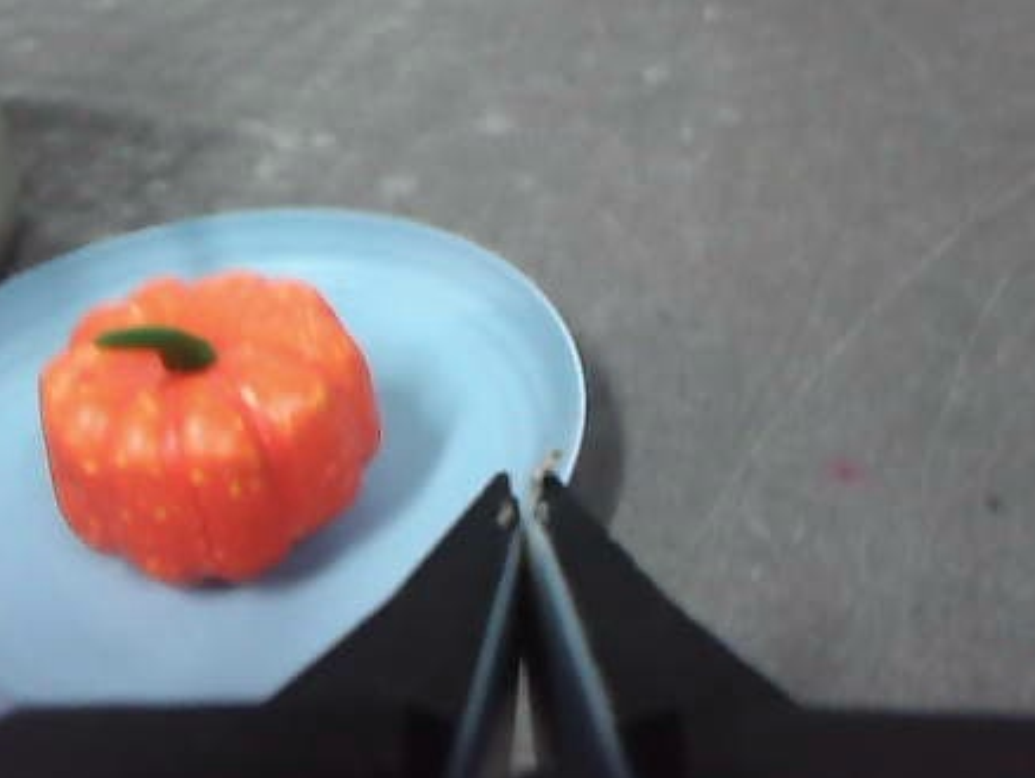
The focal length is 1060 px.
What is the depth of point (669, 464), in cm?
29.4
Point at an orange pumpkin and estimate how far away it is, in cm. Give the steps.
Pixel: (209, 405)
Edges: (46, 445), (376, 412)
Size in the image = sqrt((376 - 46)^2 + (445 - 412)^2) = 332 px
Physical size: about 7.5 cm
Distance = focal length * physical size / size in the image = 1060 * 7.5 / 332 = 23.9 cm
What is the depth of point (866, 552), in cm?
26.6
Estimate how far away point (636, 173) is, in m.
0.426
